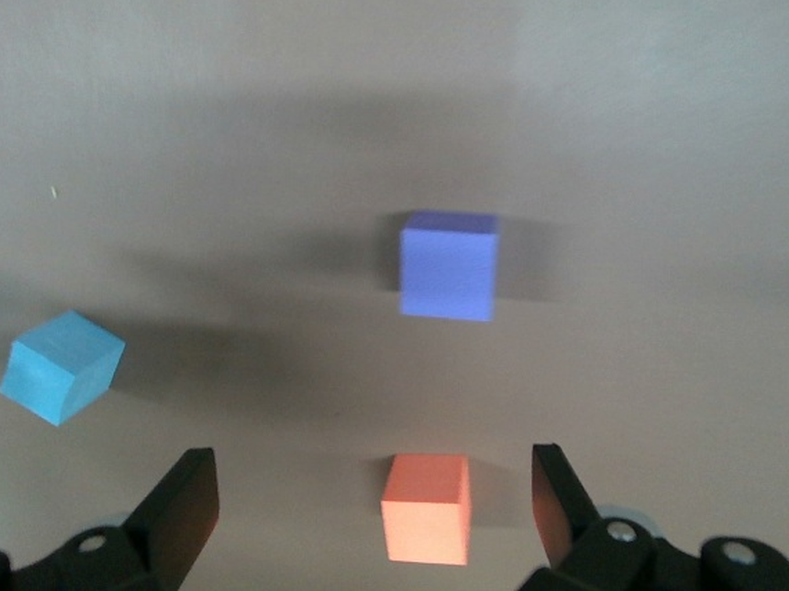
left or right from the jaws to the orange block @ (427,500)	right
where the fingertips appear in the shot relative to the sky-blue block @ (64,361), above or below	below
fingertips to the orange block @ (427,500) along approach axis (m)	0.235
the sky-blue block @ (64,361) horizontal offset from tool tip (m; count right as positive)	-0.275
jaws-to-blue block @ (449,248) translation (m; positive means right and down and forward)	[0.037, -0.047, 0.184]
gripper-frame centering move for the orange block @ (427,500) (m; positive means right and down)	[0.026, 0.155]
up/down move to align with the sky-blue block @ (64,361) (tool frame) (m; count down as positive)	0.056
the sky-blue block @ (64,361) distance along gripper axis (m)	0.277
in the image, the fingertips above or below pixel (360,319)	below
